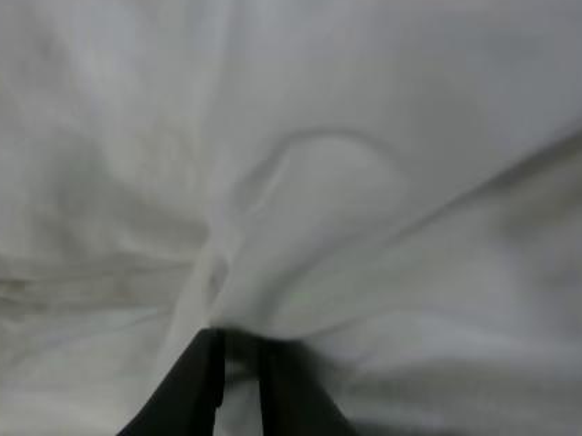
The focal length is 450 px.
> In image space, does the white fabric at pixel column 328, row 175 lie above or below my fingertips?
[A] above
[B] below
[A]
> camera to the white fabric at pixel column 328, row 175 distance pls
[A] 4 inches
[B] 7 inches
[A]
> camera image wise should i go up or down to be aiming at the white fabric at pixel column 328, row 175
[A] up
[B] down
[A]
